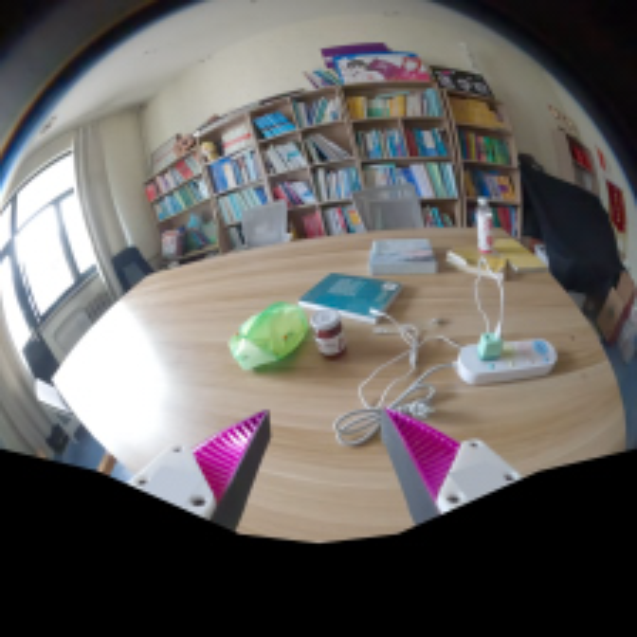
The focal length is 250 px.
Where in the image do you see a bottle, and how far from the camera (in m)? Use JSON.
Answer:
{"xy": [484, 228], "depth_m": 0.644}

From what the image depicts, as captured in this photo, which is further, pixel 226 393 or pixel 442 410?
pixel 226 393

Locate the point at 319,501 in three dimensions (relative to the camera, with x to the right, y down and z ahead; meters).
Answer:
(0.001, 0.250, 0.269)

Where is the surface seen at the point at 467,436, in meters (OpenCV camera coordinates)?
(0.223, 0.178, 0.291)

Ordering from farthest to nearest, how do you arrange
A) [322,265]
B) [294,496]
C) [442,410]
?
[322,265]
[442,410]
[294,496]

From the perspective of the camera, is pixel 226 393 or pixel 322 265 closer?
pixel 226 393

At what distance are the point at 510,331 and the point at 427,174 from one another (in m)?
1.665

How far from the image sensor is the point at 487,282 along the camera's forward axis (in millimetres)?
591

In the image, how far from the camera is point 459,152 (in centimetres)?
135.7

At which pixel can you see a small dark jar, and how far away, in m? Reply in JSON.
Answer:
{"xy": [328, 334], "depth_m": 0.457}

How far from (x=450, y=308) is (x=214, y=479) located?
23.41 inches

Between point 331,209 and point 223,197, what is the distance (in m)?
1.057

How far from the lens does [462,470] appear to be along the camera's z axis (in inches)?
2.83

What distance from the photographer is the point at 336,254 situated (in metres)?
0.952

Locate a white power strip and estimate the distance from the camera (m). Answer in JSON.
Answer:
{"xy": [510, 359], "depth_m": 0.338}

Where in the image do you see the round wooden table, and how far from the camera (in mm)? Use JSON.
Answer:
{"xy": [172, 356], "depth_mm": 627}

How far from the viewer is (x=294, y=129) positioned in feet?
5.218

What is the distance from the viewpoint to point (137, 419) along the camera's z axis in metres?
0.443

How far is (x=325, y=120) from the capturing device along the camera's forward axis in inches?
60.29

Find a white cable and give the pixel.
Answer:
(396,393)

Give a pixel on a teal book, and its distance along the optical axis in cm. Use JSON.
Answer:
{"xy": [354, 294], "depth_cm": 64.6}

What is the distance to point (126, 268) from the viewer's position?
1.846 meters

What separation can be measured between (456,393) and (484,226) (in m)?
0.602
